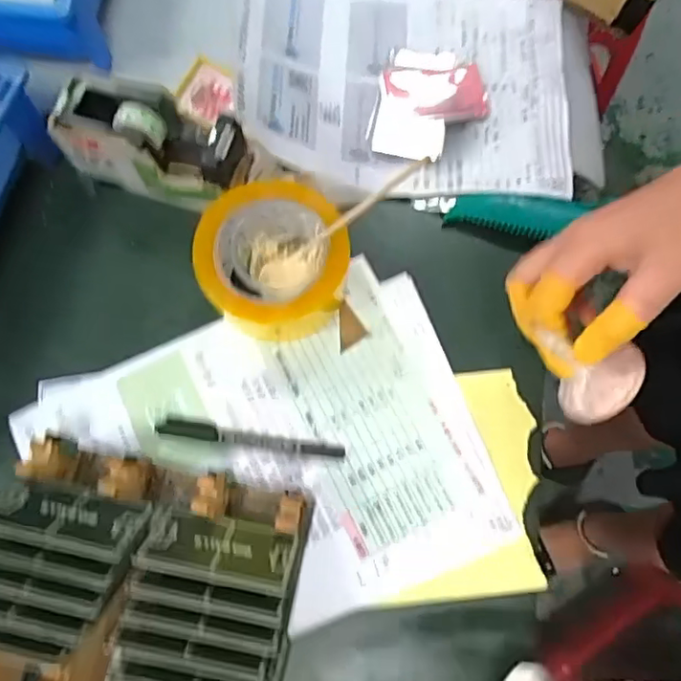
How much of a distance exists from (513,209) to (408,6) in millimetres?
223

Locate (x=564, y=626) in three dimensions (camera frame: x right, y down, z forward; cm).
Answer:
(37.7, 48.0, 97.6)

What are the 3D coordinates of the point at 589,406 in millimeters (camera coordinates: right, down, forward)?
(140, 37, 327)

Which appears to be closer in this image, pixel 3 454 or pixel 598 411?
pixel 598 411

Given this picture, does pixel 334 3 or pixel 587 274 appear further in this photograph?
pixel 334 3

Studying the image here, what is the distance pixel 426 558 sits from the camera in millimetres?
404

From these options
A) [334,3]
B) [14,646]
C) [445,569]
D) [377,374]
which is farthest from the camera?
[334,3]

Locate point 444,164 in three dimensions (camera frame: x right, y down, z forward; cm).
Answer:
(8.7, -14.7, 48.7)

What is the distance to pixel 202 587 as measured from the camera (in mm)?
302

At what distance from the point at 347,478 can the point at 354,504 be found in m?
0.019

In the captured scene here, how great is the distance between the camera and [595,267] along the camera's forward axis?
313mm

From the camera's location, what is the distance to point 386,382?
1.448 feet

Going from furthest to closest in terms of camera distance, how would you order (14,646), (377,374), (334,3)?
1. (334,3)
2. (377,374)
3. (14,646)

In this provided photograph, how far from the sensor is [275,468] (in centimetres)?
41.9

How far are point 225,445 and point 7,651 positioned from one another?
17.6cm

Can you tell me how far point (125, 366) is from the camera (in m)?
0.442

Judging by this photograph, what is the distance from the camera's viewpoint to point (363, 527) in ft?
1.354

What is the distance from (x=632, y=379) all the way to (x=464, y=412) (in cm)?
14.4

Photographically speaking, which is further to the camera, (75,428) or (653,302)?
(75,428)

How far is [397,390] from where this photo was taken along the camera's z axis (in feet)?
1.444

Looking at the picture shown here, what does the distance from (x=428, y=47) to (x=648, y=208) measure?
1.059 feet

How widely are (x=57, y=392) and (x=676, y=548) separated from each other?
74.2cm

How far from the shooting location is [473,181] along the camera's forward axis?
0.477 meters
